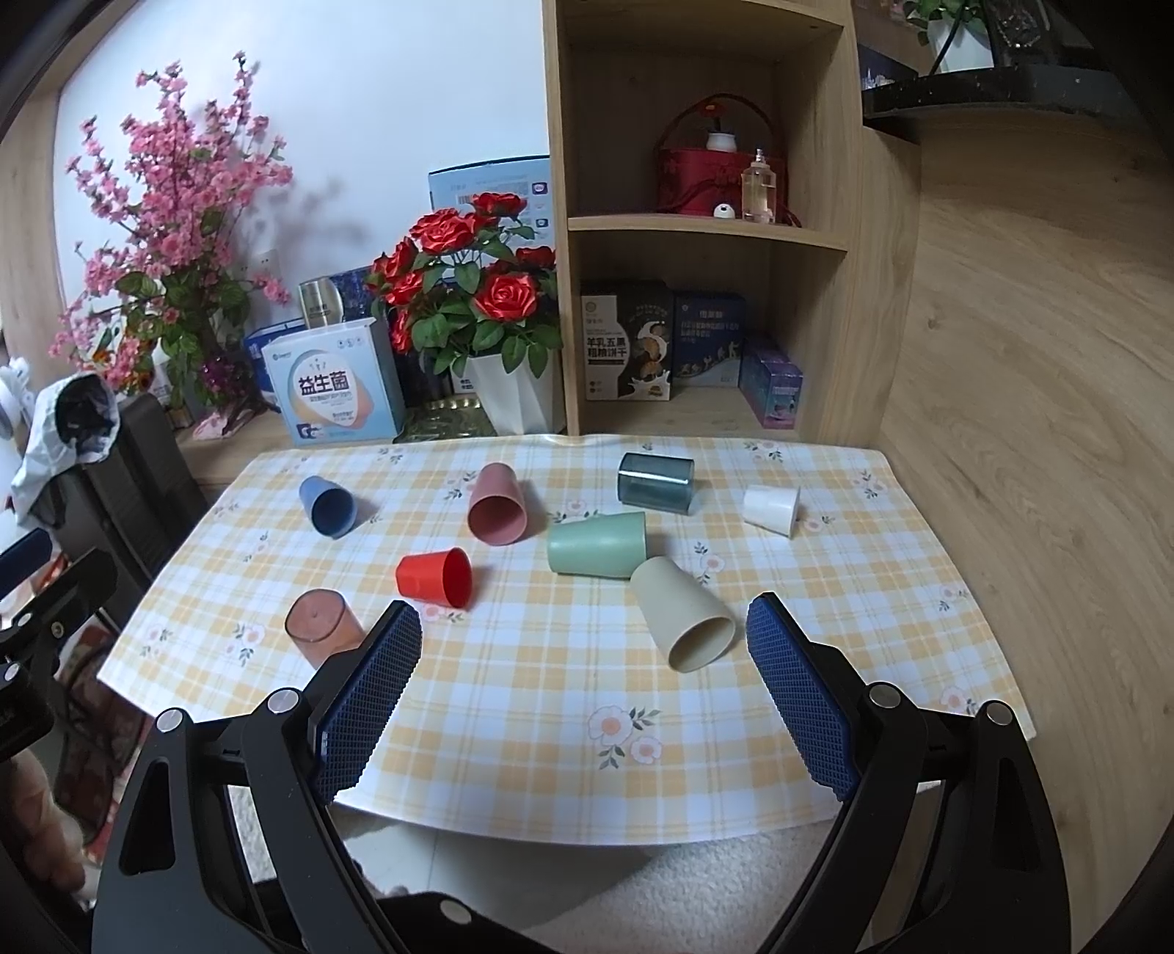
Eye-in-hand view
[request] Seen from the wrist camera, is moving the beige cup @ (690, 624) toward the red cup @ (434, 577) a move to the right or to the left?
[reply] Left.
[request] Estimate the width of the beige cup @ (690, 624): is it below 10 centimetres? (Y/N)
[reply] Y.
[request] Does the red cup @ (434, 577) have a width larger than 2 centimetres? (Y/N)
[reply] Y.
